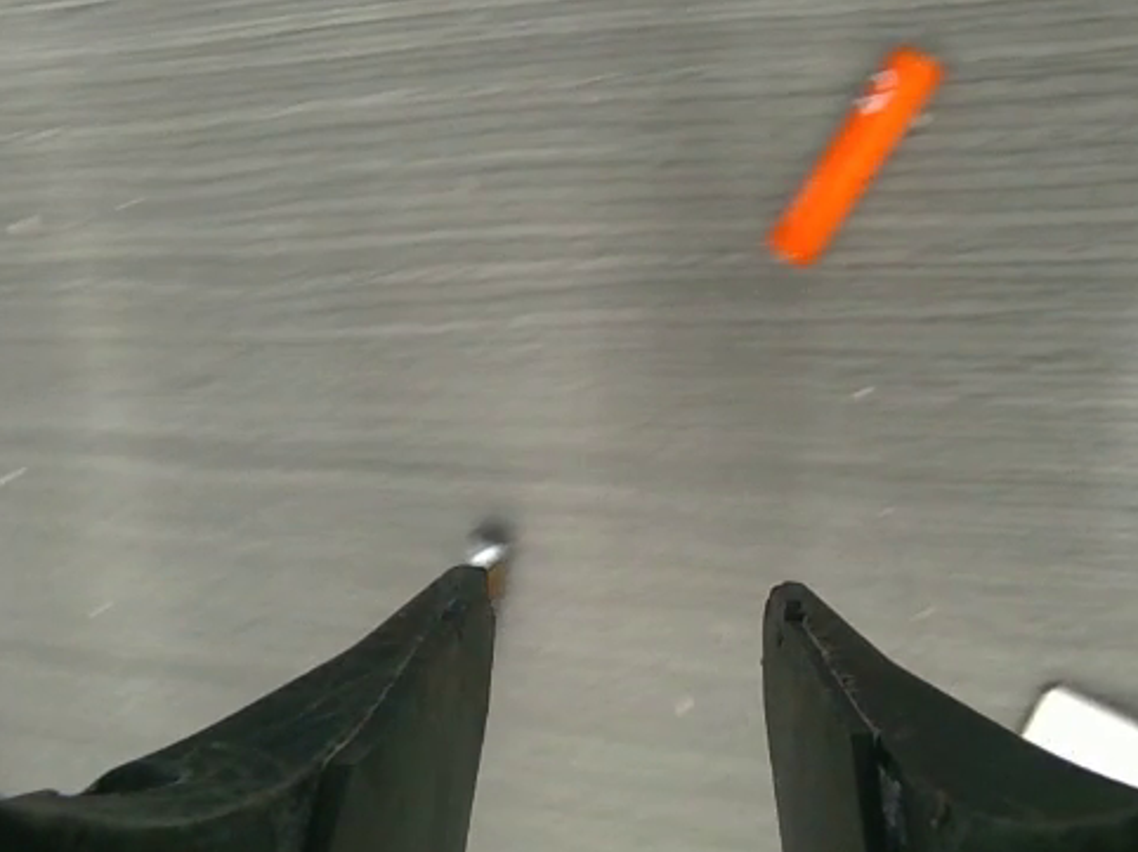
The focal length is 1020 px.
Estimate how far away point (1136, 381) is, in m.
0.191
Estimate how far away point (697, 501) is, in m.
0.226
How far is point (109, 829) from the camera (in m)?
0.045
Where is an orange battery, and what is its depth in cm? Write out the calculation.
Pixel: (891, 102)
Endpoints: (781, 259), (923, 55)
Size in the image = sqrt((923 - 781)^2 + (259 - 55)^2) = 249 px
Real size ≈ 4.3 cm
Depth = focal length * real size / size in the image = 1020 * 4.3 / 249 = 17.6 cm
